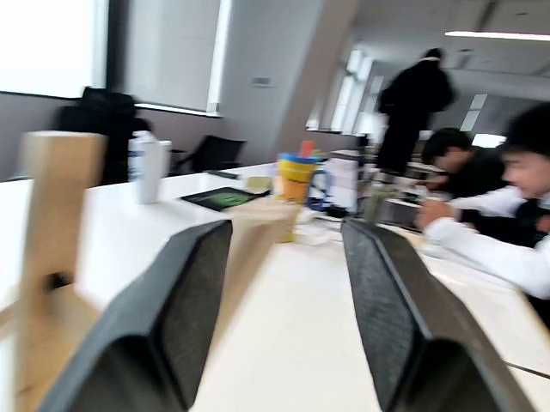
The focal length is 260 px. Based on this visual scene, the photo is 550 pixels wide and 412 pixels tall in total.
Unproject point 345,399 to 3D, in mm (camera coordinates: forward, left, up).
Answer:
(274, -68, -190)

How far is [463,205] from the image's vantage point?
1.04 metres

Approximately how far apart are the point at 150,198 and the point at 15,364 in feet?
2.02

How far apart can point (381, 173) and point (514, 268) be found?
0.38 m

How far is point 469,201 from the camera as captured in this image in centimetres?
104.7

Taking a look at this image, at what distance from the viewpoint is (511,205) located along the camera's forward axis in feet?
3.05

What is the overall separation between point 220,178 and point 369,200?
2.182 ft

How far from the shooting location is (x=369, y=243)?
71 mm

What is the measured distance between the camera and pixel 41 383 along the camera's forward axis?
184 millimetres

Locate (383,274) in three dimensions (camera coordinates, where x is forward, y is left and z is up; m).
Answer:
(0.063, -0.025, -0.014)

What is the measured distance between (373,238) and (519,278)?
72.6 cm

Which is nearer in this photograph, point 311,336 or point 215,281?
point 215,281

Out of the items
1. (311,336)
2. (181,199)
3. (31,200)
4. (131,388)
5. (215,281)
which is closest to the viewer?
(131,388)

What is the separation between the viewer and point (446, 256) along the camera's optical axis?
688 millimetres

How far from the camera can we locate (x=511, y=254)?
607 mm

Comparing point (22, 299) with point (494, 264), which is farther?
point (494, 264)

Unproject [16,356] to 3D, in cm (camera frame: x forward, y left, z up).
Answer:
(17.4, 17.9, -9.4)

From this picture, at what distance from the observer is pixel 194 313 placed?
0.07 meters

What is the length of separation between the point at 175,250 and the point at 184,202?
2.512 ft

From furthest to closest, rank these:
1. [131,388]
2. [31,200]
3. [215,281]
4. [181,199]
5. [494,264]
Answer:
[181,199] > [494,264] > [31,200] > [215,281] > [131,388]

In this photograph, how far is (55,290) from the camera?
0.18m

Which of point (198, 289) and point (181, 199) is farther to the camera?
point (181, 199)

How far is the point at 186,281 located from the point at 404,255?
5.4 cm
